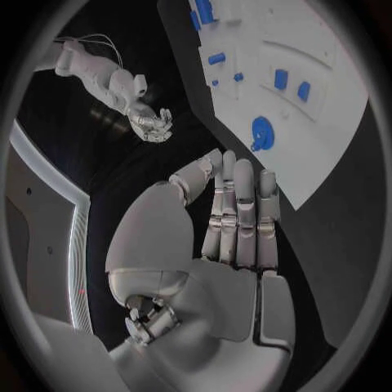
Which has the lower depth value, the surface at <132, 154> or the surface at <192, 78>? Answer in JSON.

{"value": "surface at <192, 78>"}

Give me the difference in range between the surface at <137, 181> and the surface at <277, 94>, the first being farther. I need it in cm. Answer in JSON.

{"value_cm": 87.7}

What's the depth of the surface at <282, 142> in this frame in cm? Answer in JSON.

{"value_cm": 17.2}

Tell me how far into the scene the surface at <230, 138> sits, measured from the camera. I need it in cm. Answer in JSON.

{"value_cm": 40.3}

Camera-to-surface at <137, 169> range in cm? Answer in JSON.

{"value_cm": 106.1}

